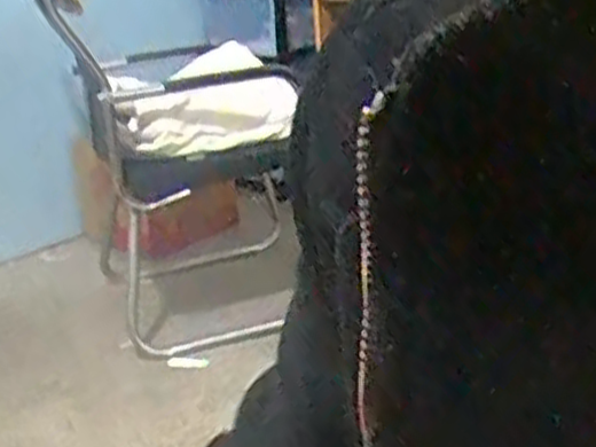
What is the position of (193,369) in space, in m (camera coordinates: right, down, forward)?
(-0.216, 0.301, 1.805)

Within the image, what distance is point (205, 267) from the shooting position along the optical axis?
7.371 feet

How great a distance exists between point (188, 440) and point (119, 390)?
169mm

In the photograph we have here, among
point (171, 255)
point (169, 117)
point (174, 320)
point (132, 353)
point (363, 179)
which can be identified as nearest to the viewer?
point (363, 179)

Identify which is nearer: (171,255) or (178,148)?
(178,148)

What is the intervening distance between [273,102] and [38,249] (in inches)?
41.17

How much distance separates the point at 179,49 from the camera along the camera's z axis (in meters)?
1.70

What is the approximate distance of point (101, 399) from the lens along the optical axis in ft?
5.52

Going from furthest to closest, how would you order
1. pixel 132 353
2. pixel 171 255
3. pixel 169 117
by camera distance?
pixel 171 255 > pixel 132 353 > pixel 169 117

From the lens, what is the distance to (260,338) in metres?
1.92

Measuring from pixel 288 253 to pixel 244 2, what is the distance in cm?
69.3

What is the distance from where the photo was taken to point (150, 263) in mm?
2185

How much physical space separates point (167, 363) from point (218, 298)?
0.33 meters

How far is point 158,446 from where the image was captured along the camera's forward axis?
66.20 inches

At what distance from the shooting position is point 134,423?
5.528ft

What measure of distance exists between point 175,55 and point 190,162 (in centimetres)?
23.5

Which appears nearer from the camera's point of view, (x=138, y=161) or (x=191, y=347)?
(x=138, y=161)

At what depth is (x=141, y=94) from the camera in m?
1.56

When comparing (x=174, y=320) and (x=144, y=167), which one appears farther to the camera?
(x=174, y=320)

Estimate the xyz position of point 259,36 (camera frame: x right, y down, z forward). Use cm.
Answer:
(-7.8, -38.0, 178.9)

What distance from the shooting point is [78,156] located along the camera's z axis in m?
2.33

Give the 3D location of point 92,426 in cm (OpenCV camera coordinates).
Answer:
(-38.9, 38.5, 164.8)

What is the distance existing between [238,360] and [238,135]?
19.83 inches
